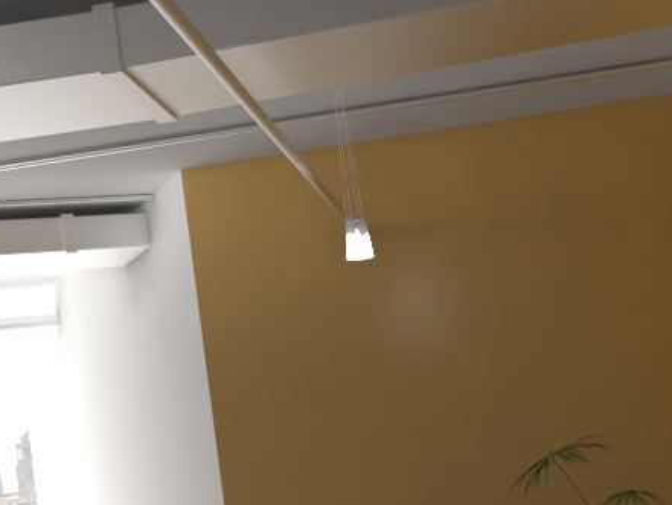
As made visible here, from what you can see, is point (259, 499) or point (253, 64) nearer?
point (253, 64)

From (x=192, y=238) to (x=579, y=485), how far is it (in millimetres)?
3638

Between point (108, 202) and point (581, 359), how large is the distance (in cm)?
434

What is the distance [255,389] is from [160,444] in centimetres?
190

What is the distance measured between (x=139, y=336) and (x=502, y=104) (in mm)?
4330

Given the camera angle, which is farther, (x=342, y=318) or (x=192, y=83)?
(x=342, y=318)

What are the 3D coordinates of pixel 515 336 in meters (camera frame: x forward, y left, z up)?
(10.49, -1.41, -0.65)

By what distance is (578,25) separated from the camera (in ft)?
22.9

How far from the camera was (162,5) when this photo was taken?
5059 mm

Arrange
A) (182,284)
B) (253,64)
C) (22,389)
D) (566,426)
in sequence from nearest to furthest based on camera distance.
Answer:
(253,64) → (566,426) → (182,284) → (22,389)

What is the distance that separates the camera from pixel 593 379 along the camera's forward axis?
34.0 ft

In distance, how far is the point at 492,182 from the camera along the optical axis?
1068cm

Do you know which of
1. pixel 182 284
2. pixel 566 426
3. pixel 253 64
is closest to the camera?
pixel 253 64

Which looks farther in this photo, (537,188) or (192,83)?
(537,188)

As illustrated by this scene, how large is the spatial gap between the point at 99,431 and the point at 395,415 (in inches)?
194

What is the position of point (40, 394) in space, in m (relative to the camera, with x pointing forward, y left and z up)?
(17.37, 3.73, -1.80)

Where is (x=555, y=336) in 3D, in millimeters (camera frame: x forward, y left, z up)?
(10449, -1713, -653)

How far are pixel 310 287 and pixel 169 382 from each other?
5.97ft

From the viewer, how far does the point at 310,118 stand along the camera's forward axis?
386 inches

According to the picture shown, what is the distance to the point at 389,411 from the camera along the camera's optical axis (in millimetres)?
10560

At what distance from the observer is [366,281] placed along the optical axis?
10.7 m

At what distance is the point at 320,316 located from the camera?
35.2 ft

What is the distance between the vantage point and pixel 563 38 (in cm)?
718
